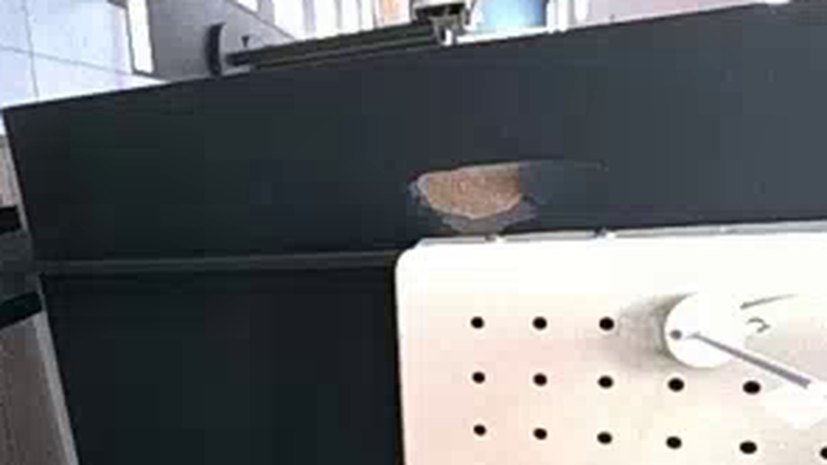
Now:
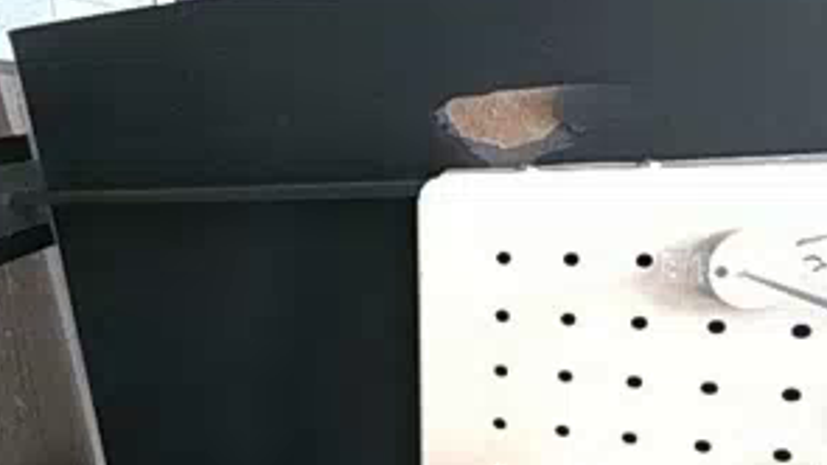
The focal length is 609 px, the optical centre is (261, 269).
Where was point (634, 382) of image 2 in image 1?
[605, 438]
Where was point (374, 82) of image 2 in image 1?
[350, 159]
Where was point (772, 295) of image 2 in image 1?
[723, 355]
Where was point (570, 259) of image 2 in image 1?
[539, 322]
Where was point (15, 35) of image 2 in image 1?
[5, 112]
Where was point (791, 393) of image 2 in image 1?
[748, 446]
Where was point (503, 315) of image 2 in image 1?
[479, 376]
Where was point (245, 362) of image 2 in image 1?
[232, 424]
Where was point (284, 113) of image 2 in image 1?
[266, 186]
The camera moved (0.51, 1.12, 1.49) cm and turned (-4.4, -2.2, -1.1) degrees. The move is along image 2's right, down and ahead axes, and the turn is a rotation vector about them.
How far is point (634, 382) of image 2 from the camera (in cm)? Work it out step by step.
In image 1: (605, 438)
Lens distortion: small
Corrected for the turn = (605, 438) rotated by (4.4, 2.2, 1.1) degrees = (627, 399)
Disparity in y = 399 − 382 = 17 px
Pixels from centre = 399 − 269 = 130 px
Depth = (focal length × move down − pixels from centre × move ahead) / disparity = (609 × 1.12 − 130 × 1.49) / 17 = (682.08 − 193.7) / 17 = 488.38 / 17 = 28.7 cm
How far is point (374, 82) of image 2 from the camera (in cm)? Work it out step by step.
In image 1: (350, 159)
Lens distortion: small
Corrected for the turn = (350, 159) rotated by (4.4, 2.2, 1.1) degrees = (378, 111)
Disparity in y = 111 − 82 = 29 px
Pixels from centre = 111 − 269 = -158 px
Depth = (focal length × move down − pixels from centre × move ahead) / disparity = (609 × 1.12 − (-158) × 1.49) / 29 = (682.08 − (-235.42)) / 29 = 917.5 / 29 = 31.6 cm
